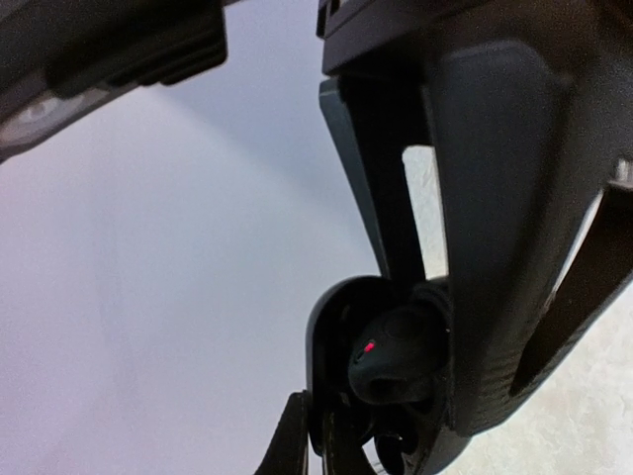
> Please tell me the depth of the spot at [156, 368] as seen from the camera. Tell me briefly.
Its depth is about 49.1 centimetres.
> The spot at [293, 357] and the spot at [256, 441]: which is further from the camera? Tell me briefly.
The spot at [293, 357] is more distant.
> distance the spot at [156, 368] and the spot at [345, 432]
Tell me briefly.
About 53.5 centimetres apart.
